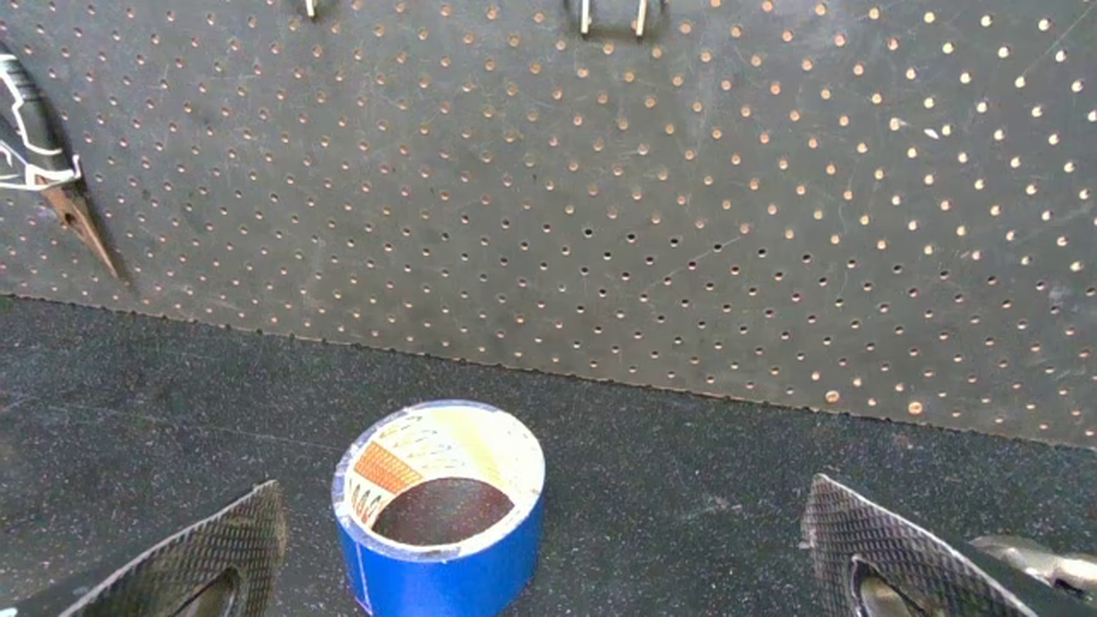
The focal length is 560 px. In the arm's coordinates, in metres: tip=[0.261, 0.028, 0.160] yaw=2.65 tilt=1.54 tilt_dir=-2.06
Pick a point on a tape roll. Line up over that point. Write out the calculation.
Tape roll: at (432, 573)
Going straight down, the gripper lands: below the picture
Error right in the picture ≈ -0.035 m
Error up in the picture ≈ 0.057 m
Picture right, in the arm's axes = (cos(yaw), sin(yaw)) = (cos(2.65), sin(2.65)) = (-0.882, 0.472)
Picture up, in the arm's axes = (-sin(yaw), cos(yaw)) = (-0.472, -0.882)
Move = error right * picture right + error up * picture up = -0.035 * (-0.882, 0.472) + 0.057 * (-0.472, -0.882) = (0.004, -0.067) m
Goal = tip + move = (0.261, 0.028) + (0.004, -0.067) = (0.265, -0.039) m
Distance to move = sqrt(0.004^2 + (-0.067)^2) = 0.067 m
Already lined up (within 0.02 m)? 0.067 >= 0.02, so no
